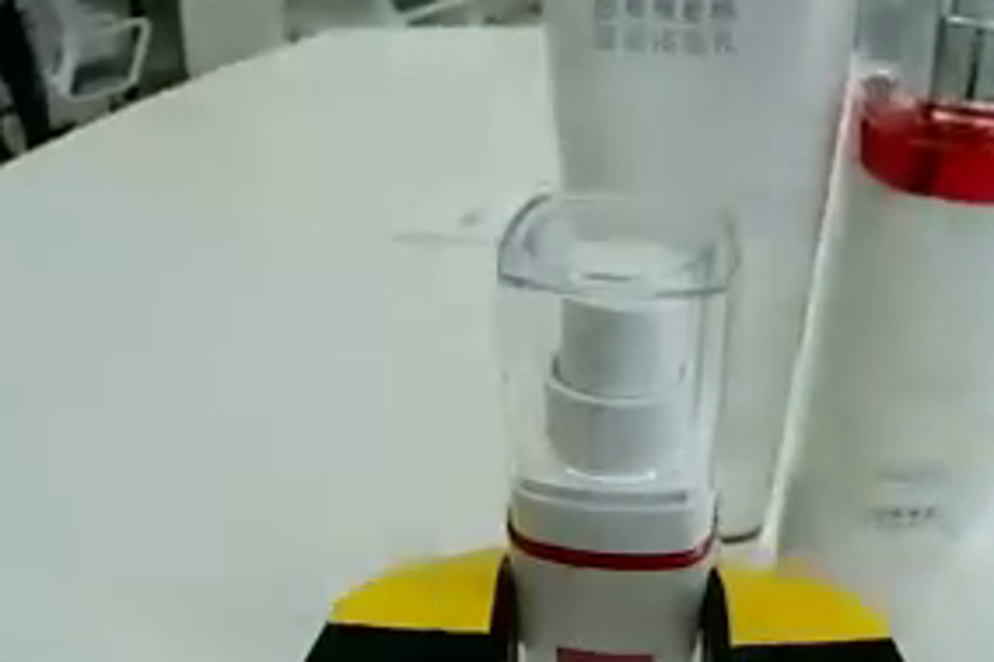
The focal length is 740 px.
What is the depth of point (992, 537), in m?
0.18
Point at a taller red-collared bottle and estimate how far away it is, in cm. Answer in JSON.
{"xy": [953, 222], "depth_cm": 10.7}
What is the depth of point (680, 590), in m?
0.09
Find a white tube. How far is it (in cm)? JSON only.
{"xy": [701, 43], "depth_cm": 11.1}
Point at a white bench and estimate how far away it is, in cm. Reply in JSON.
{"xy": [96, 397], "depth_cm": 23.5}
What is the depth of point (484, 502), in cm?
20.6
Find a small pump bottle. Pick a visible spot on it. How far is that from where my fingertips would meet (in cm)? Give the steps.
Where the fingertips would meet: at (661, 526), depth: about 12.8 cm
Small pump bottle: at (617, 485), depth: about 8.9 cm
Ahead = object depth - fingertip depth = 8.9 - 12.8 = -3.9 cm
Right of the fingertips: about -0.9 cm
Down from the fingertips: about -2.3 cm
Total distance = sqrt(ahead^2 + right^2 + down^2) = sqrt((-3.9)^2 + (-0.9)^2 + (-2.3)^2) = 4.6 cm
